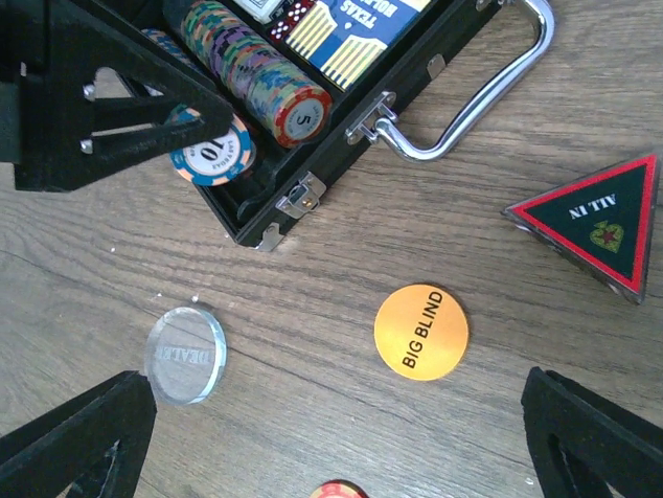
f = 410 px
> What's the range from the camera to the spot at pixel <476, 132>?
219 millimetres
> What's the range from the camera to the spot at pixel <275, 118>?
226 millimetres
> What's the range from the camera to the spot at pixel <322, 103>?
234 millimetres
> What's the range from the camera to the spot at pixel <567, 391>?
75 millimetres
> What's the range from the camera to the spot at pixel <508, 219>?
202 millimetres
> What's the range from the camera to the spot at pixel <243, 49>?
245 millimetres
